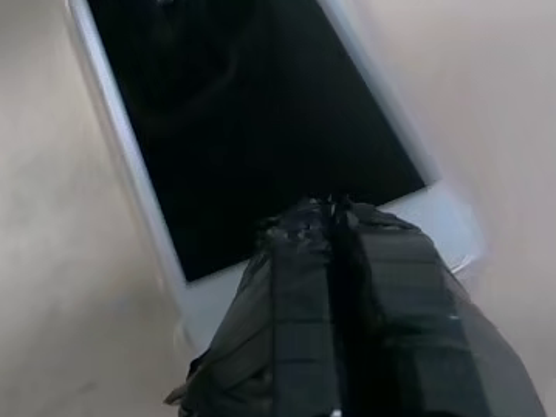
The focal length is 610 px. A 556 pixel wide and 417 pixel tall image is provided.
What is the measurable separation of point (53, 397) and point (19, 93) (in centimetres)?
6.7

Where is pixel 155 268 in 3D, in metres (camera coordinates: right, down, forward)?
(-0.025, 0.012, 0.123)

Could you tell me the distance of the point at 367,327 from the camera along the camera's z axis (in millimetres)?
66

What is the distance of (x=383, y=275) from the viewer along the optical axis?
70 mm

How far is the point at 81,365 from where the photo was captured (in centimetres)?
11.8

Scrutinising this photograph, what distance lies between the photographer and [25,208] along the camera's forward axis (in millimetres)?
129

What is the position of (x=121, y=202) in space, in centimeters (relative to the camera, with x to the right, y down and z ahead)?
(-3.3, -0.1, 12.8)

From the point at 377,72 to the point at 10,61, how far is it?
0.08 m

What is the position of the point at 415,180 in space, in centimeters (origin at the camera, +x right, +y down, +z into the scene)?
(2.8, -0.6, 12.6)

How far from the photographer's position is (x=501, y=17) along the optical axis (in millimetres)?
144

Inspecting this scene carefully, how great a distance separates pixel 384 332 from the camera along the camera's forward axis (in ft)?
0.21

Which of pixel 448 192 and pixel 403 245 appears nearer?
pixel 403 245

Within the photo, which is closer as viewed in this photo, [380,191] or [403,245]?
[403,245]

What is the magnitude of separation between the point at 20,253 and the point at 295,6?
0.268 feet

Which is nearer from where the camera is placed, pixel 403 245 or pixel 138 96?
pixel 403 245

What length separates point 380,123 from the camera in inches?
5.12

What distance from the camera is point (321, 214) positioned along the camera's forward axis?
0.287ft

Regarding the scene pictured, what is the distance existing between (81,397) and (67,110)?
61mm

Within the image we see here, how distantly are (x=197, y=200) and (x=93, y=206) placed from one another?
0.075 feet

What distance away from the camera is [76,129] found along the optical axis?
0.13m

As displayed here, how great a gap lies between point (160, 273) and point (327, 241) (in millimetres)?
52
